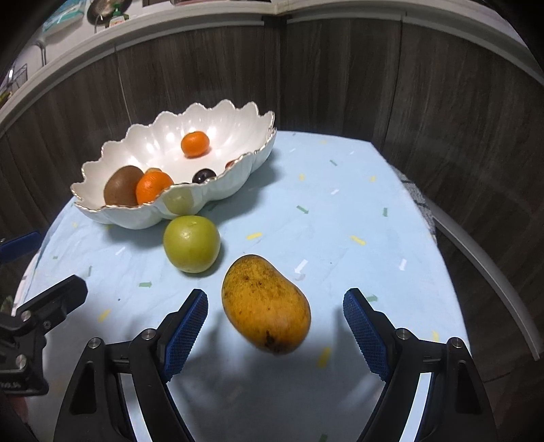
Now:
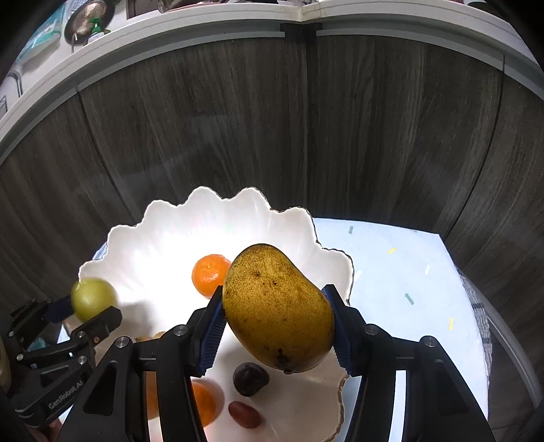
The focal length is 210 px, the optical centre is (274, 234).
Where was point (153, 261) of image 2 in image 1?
[156, 146]
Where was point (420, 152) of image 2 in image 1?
[352, 90]
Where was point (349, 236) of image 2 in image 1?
[292, 137]
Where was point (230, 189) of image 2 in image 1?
hidden
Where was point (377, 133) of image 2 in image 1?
[324, 85]
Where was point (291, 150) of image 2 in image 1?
[266, 107]
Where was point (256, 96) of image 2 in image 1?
[240, 65]
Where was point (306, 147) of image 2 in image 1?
[279, 106]
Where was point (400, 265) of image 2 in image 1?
[328, 149]
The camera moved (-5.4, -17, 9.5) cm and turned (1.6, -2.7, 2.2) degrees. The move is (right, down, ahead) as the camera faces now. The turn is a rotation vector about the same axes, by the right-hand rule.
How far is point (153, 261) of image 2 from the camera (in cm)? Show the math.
In image 1: (156, 146)
Lens distortion: too large to triangulate
Depth by eye ≈ 22.0 cm
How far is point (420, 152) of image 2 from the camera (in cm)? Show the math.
In image 1: (352, 90)
Lens distortion: too large to triangulate
Depth by eye ≈ 24.1 cm
